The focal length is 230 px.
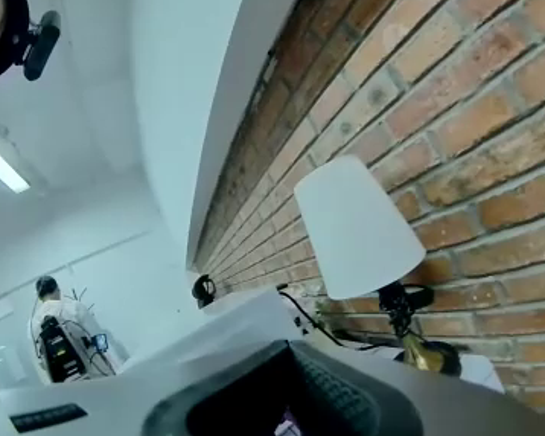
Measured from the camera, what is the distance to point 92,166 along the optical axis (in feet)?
8.535

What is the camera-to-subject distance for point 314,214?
319 mm

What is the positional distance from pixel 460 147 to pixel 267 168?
1.653 feet

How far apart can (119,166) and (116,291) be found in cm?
169.1

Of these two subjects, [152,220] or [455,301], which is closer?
[455,301]

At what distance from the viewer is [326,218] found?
0.983 ft

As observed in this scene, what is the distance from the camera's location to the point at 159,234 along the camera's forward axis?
3.024m

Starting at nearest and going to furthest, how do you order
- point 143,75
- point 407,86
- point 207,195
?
point 407,86 → point 207,195 → point 143,75

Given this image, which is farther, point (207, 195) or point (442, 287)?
point (207, 195)

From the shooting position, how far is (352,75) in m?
0.345

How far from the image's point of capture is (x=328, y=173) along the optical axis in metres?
0.293

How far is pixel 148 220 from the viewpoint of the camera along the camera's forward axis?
3.029m

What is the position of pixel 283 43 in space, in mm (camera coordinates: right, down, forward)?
(20, -380, 436)

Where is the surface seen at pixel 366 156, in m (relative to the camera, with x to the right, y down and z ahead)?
(0.164, -0.110, 0.382)

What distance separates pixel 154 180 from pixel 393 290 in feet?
8.384

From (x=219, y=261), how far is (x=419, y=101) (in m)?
1.574

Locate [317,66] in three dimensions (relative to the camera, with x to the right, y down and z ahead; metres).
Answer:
(0.083, -0.292, 0.395)

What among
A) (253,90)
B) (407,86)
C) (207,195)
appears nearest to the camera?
(407,86)

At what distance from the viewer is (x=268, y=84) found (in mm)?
529

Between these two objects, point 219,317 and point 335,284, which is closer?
point 335,284

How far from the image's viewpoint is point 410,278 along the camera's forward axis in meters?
0.374

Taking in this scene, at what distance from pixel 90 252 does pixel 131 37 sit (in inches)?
101.76

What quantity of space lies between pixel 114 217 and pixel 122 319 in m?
1.368
